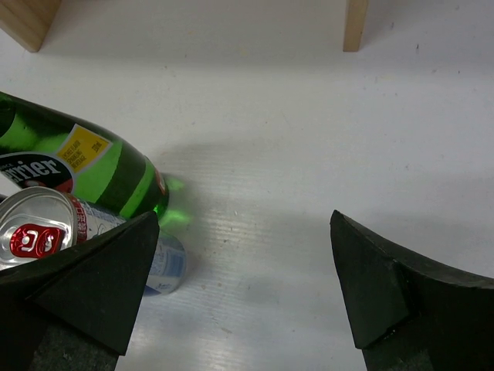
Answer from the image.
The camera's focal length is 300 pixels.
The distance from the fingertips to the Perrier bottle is 110 mm.
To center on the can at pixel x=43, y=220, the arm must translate left.
